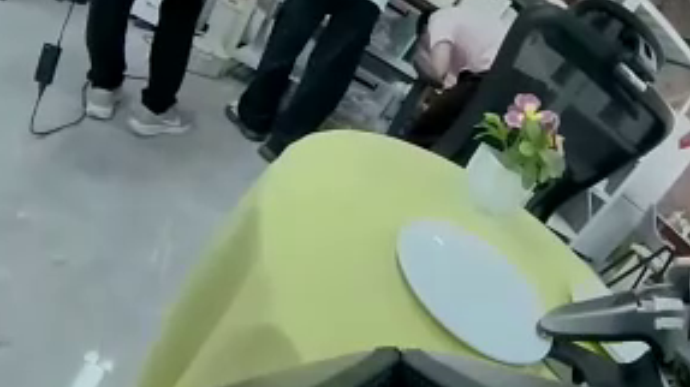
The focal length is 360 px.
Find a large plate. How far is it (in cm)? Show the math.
Pixel: (470, 289)
Edge pixels: (409, 226), (541, 359)
Span in the image = sqrt((541 - 409)^2 + (359 - 226)^2) = 187 px
Real span ≈ 14.5 cm
Depth = focal length * real span / span in the image = 360 * 14.5 / 187 = 27.9 cm
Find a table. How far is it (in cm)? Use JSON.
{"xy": [284, 270], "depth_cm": 20.2}
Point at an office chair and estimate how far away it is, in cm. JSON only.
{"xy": [597, 90], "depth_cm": 75.7}
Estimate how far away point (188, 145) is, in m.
1.312
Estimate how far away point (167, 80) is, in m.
1.160
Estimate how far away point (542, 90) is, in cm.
78.3
